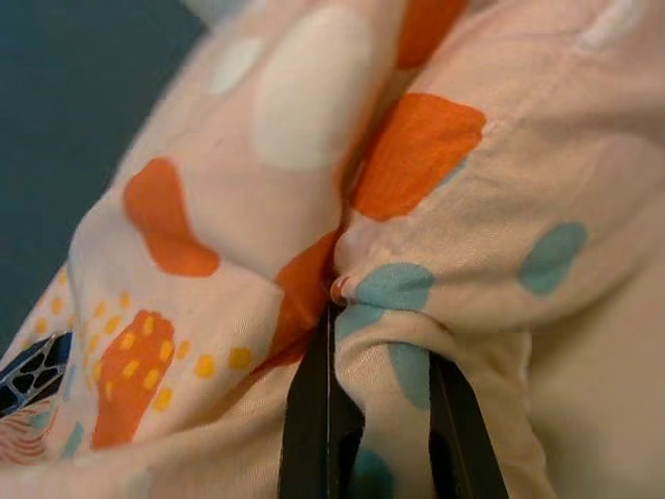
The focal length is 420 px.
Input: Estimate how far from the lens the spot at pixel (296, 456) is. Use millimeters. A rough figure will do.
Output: Its depth is about 66 millimeters.
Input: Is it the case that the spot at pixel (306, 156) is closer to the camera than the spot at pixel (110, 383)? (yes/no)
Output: yes
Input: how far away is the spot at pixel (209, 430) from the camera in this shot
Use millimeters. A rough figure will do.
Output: Maybe 81 millimeters.
